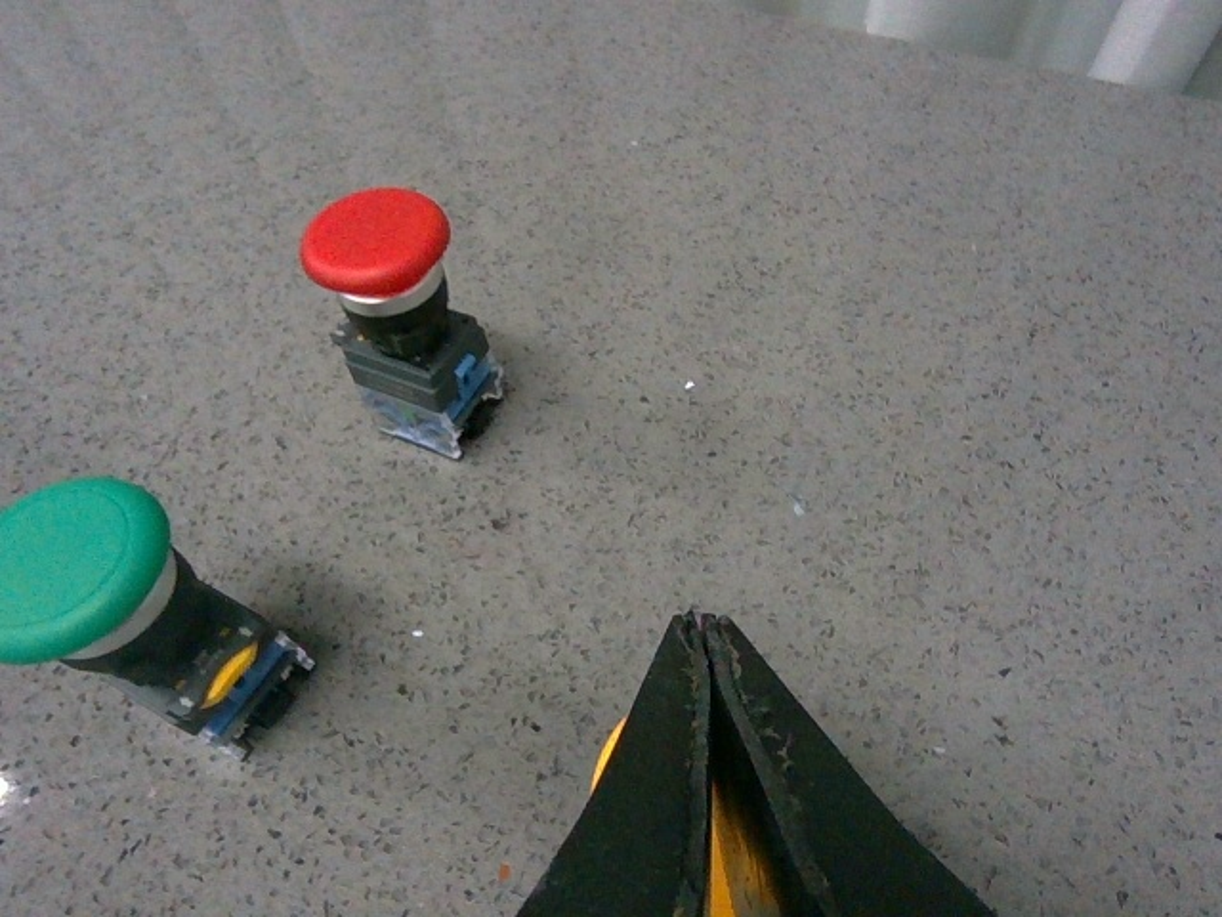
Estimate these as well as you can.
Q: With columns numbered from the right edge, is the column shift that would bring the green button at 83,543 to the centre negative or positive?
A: Negative.
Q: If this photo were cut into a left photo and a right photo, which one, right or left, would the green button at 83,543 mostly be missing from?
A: Right.
